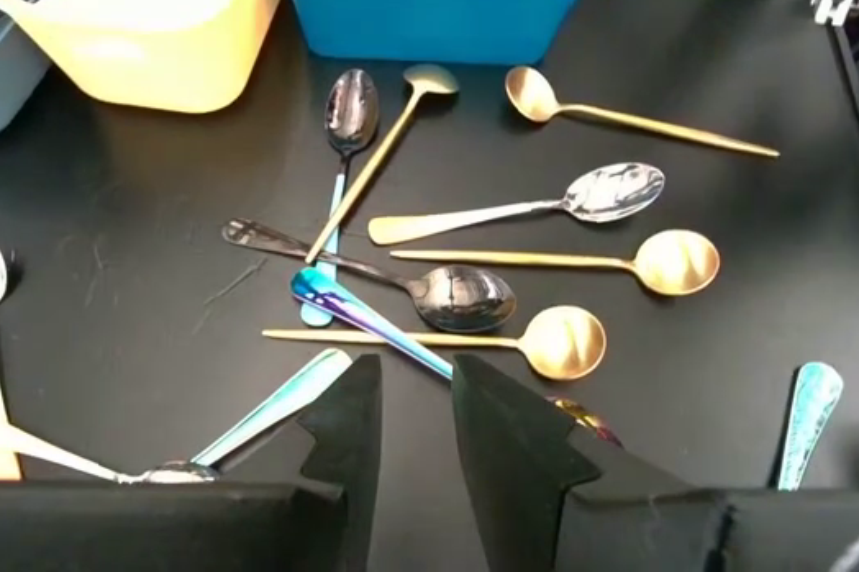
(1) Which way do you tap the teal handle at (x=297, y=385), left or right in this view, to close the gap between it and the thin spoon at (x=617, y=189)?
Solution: right
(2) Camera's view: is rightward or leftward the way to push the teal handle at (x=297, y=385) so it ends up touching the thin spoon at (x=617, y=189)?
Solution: rightward
